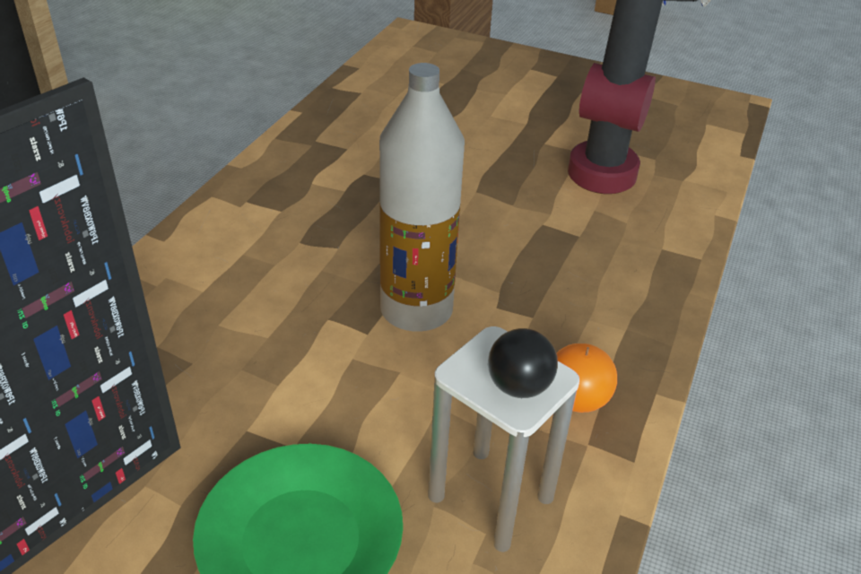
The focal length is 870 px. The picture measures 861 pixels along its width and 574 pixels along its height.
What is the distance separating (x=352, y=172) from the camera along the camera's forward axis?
1.263m

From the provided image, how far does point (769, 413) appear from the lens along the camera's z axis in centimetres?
177.5

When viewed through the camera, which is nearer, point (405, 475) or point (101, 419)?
point (101, 419)

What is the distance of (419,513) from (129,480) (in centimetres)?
27.1

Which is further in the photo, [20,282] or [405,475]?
[405,475]

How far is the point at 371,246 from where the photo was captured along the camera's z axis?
113.4cm

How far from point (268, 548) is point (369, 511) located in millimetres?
98

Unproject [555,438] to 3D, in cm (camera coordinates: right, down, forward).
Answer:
(11.2, 13.5, 77.5)

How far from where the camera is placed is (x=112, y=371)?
2.060 feet

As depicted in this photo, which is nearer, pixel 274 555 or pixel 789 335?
pixel 274 555

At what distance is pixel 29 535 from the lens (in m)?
0.635

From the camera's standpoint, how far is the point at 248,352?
0.979 meters

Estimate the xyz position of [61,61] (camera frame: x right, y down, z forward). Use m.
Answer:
(-1.079, -0.660, 2.532)

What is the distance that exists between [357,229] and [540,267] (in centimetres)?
25.0

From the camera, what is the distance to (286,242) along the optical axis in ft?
3.717

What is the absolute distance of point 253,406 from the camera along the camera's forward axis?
91.9 cm

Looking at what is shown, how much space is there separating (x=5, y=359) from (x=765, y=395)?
5.261 feet
